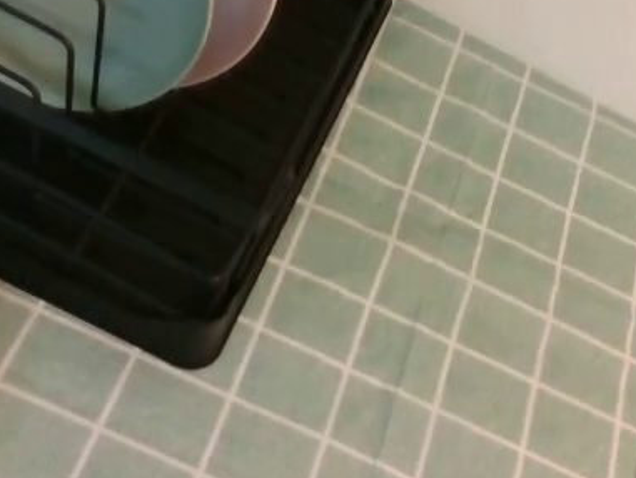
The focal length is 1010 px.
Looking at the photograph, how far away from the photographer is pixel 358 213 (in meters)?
0.561

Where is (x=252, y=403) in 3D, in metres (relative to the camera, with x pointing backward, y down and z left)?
(-0.480, 0.078, 0.031)

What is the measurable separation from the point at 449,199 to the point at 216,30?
0.208m

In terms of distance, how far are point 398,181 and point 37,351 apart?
0.756ft

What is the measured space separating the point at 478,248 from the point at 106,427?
0.240 meters

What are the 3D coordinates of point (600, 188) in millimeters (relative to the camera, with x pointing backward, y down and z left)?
(-635, -32, -176)

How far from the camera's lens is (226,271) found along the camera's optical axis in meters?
0.466

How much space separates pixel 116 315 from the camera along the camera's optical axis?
46.0 cm

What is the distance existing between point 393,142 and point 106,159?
196 mm

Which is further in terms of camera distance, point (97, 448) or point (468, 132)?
point (468, 132)

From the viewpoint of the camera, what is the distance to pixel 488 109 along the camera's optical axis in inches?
25.03

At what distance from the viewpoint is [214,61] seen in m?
0.449

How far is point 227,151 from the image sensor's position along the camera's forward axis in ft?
1.717

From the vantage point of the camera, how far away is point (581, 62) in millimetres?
652

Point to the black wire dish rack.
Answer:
(197, 218)

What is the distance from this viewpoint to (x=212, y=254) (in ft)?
1.581
